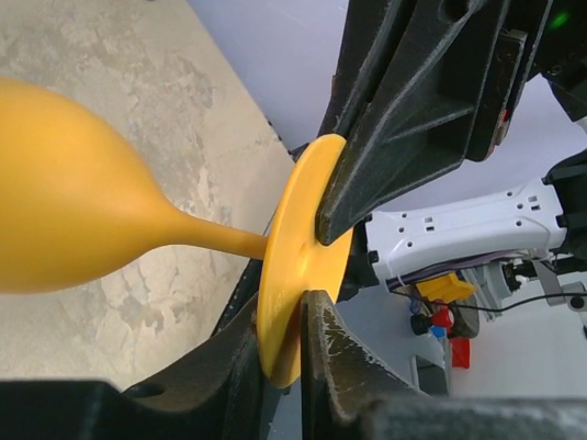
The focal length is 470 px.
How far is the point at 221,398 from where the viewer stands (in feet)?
0.23

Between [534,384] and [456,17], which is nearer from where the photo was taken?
[456,17]

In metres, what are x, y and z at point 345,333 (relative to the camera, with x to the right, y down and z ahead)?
(0.012, 0.026, 0.108)

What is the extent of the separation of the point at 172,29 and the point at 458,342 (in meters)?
2.98

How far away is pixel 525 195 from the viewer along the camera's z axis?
0.46 meters

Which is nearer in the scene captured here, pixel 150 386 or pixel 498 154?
pixel 150 386

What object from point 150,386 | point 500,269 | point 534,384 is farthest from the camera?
point 534,384

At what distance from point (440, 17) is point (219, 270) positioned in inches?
16.94

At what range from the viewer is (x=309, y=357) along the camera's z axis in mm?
95

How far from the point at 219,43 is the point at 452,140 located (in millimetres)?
629

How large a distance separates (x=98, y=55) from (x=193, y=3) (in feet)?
0.90

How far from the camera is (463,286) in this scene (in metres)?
0.95

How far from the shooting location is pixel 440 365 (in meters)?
0.95

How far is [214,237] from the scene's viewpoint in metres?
0.14

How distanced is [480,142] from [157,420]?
171mm

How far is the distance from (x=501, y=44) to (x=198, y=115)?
481 mm

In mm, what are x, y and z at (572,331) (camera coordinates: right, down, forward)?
(1711, 687, 2785)

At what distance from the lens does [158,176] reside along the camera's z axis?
1.654ft

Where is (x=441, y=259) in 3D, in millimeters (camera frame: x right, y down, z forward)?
(155, 41, 486)

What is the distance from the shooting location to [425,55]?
0.464 ft

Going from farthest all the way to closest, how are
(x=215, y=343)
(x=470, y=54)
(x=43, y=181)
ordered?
1. (x=470, y=54)
2. (x=43, y=181)
3. (x=215, y=343)

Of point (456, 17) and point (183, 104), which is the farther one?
point (183, 104)

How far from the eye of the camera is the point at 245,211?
0.61 meters
